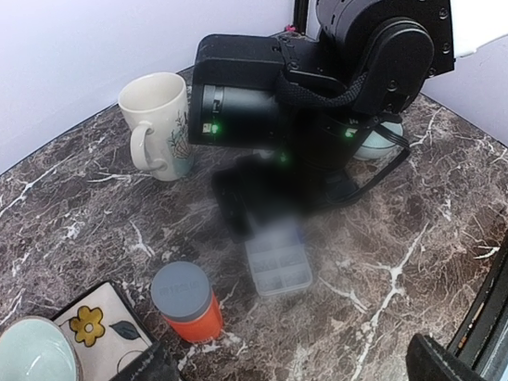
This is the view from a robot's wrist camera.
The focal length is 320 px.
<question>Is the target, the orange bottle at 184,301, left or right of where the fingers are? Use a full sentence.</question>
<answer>Measured against the claw, the orange bottle at 184,301 lies left.</answer>
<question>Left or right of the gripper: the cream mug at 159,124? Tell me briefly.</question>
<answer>The cream mug at 159,124 lies to the gripper's left.</answer>
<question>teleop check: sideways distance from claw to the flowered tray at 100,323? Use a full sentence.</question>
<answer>The sideways correction needed to align the end effector with the flowered tray at 100,323 is 0.219 m to the left.</answer>
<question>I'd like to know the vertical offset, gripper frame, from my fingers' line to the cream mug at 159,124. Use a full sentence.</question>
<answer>The vertical component of the cream mug at 159,124's offset from the gripper axis, in the wrist image, is 0.012 m up.</answer>
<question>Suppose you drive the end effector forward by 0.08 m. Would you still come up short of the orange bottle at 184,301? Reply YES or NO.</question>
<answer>YES</answer>
